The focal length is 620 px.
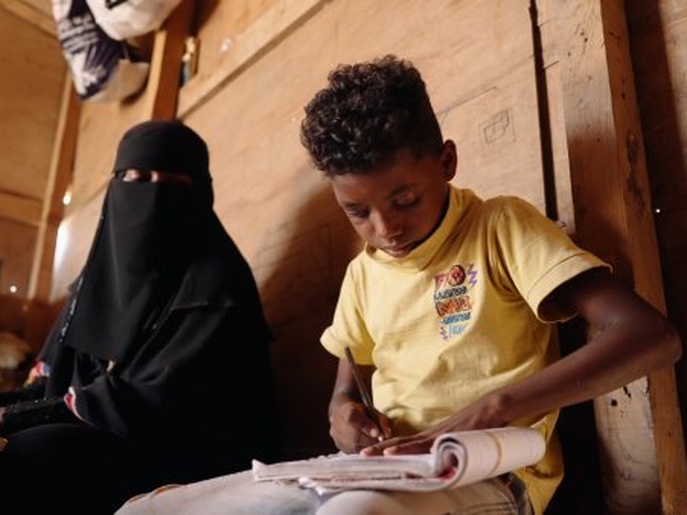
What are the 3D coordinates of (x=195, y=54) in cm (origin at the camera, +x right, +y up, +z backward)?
(-65, 89, -268)

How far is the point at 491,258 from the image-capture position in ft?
3.29

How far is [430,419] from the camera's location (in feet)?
3.41

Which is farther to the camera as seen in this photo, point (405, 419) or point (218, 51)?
point (218, 51)

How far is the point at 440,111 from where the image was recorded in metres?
1.45

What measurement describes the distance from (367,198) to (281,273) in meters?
0.92

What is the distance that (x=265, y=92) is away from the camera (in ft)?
6.98

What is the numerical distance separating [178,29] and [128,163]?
48.6 inches

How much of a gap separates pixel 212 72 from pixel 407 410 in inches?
71.6

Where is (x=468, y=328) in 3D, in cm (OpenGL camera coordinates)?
(20, -11, -99)

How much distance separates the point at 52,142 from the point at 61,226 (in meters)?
0.52

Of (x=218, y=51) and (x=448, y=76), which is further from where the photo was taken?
(x=218, y=51)

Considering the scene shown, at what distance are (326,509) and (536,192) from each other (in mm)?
766

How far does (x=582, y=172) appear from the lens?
3.59 feet

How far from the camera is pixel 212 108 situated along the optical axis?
8.04 feet

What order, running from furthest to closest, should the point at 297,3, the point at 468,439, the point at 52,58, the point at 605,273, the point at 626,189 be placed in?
1. the point at 52,58
2. the point at 297,3
3. the point at 626,189
4. the point at 605,273
5. the point at 468,439

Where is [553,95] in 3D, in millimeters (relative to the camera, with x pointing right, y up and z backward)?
(407, 315, -1225)

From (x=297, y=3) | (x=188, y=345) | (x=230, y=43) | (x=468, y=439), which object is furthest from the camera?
(x=230, y=43)

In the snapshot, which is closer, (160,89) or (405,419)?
(405,419)

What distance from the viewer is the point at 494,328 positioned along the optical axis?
981 mm

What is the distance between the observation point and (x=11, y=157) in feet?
10.9

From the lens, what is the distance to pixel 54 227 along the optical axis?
3.40 metres

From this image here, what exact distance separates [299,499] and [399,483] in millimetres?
158
